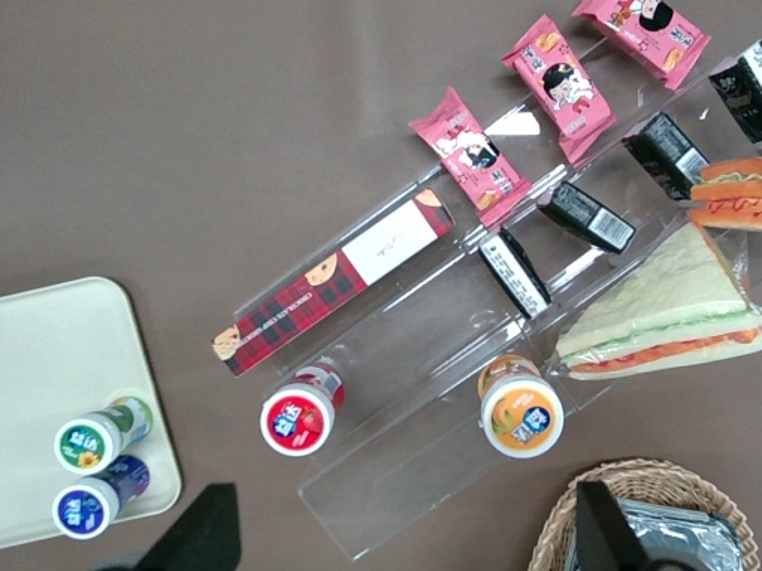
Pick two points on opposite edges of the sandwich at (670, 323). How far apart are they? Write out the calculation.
Physical span ≈ 12.7 cm
Endpoints: (591, 379), (735, 279)
Apparent span = √((735 - 591)² + (379 - 279)²) = 175 px
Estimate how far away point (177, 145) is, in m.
0.59
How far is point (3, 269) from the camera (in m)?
0.60
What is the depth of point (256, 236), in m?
0.60
